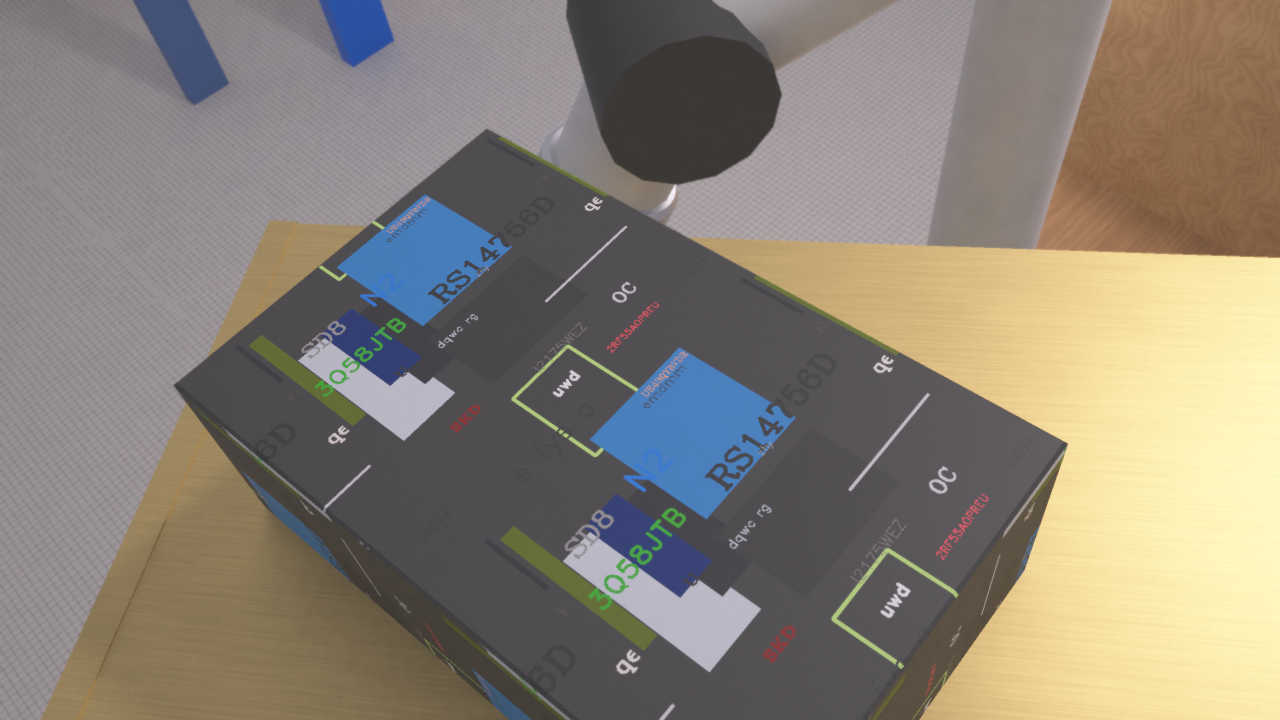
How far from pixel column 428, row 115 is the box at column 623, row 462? 247.9 centimeters
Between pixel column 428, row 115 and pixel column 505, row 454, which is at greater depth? pixel column 428, row 115
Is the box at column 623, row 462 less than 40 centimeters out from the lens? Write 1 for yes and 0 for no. 1
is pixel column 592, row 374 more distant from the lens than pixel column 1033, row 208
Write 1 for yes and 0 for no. 0
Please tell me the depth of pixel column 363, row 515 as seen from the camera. 22.6 centimeters
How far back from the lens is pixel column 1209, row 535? 26.2 centimeters
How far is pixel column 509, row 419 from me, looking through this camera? 23.5 centimeters
